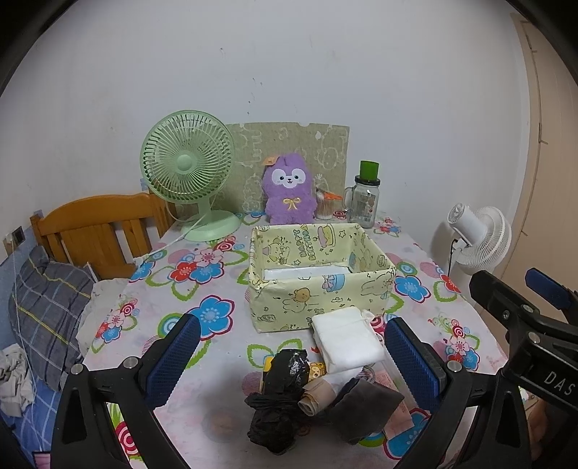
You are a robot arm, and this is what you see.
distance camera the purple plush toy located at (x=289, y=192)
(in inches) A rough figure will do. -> Estimated at 22 in.
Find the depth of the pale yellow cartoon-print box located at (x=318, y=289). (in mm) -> Estimated at 261 mm.
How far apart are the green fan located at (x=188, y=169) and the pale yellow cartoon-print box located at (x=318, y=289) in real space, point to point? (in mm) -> Roughly 353 mm in a straight line.
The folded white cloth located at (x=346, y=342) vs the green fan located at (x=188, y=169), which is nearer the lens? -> I'd say the folded white cloth.
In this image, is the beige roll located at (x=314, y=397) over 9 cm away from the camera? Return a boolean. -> True
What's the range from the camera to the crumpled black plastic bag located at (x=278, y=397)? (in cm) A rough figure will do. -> 18 cm from the camera.
